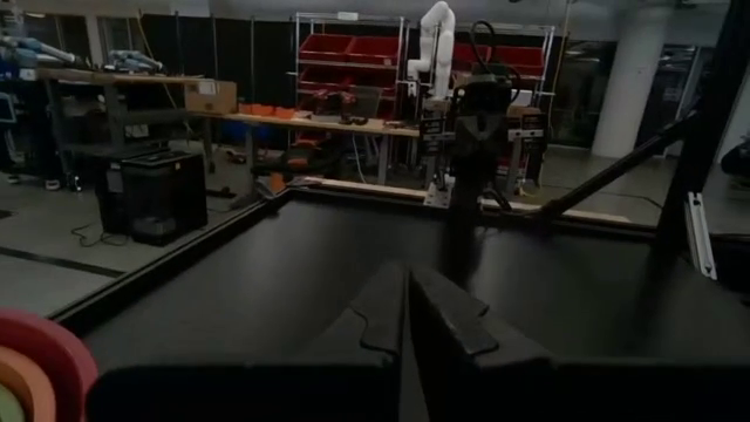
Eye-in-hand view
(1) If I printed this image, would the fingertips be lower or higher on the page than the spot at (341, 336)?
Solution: Higher.
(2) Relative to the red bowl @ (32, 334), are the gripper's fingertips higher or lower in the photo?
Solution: Higher.
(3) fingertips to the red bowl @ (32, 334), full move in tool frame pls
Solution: Left by 20.9 cm; down by 8.3 cm; forward by 8.2 cm.
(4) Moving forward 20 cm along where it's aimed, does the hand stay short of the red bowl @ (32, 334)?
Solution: Nope.
